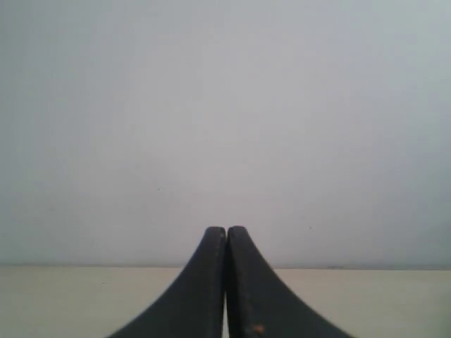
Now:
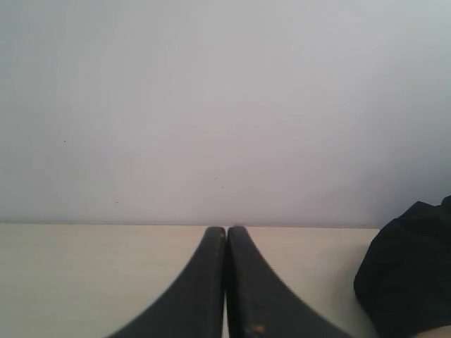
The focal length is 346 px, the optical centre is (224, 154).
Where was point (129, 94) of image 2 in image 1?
[217, 140]
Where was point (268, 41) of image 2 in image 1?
[352, 77]
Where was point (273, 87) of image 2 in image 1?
[362, 121]
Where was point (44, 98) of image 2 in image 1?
[145, 150]
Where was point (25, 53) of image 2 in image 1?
[129, 113]
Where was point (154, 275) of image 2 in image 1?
hidden
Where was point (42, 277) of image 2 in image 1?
hidden
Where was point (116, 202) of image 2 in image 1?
hidden
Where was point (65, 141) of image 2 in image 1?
[163, 188]
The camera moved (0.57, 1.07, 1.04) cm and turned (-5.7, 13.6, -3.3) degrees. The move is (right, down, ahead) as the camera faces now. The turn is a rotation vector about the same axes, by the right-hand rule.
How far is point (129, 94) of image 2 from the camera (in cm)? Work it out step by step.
Match in image 1: (217, 140)
Lens distortion: small
Corrected for the turn = (217, 140) rotated by (5.7, -13.6, 3.3) degrees = (134, 101)
Parallax in y = 101 − 94 = 7 px, too small to triangulate
Estimated depth ≈ 59.5 cm
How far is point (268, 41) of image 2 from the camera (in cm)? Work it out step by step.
Match in image 1: (352, 77)
Lens distortion: small
Corrected for the turn = (352, 77) rotated by (5.7, -13.6, 3.3) degrees = (272, 50)
Parallax in y = 50 − 41 = 9 px, too small to triangulate
Estimated depth ≈ 57.9 cm
